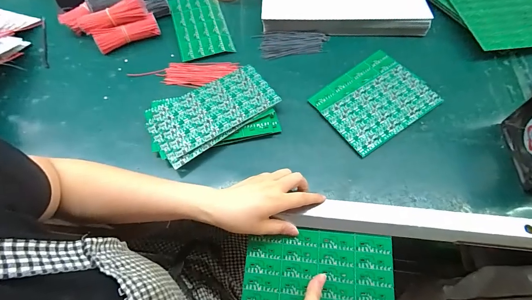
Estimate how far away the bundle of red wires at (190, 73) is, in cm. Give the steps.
Edges: (127, 74), (229, 73)
Physical size ~ 19.0 cm
Size in the image = sqrt((229 - 127)**2 + (74 - 73)**2) = 102 px
Focal length ~ 290 px
Depth = focal length * physical size / size in the image = 290 * 19.0 / 102 = 54.0 cm
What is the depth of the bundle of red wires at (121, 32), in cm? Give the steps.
Edges: (96, 44), (157, 22)
Physical size ~ 12.8 cm
Size in the image = sqrt((157 - 96)**2 + (44 - 22)**2) = 65 px
Depth = focal length * physical size / size in the image = 290 * 12.8 / 65 = 57.1 cm
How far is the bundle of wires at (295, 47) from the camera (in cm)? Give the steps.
Edges: (258, 47), (329, 37)
Physical size ~ 14.4 cm
Size in the image = sqrt((329 - 258)**2 + (47 - 37)**2) = 72 px
Depth = focal length * physical size / size in the image = 290 * 14.4 / 72 = 58.0 cm
